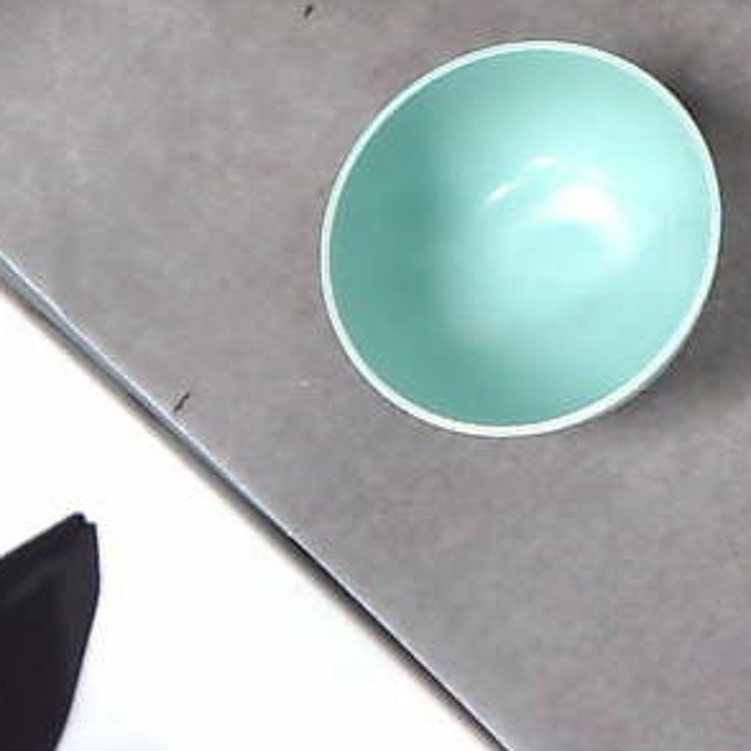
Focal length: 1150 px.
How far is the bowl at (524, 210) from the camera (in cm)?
35.3
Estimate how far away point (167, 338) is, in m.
0.43
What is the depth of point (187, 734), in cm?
38.3
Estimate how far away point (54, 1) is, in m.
0.50
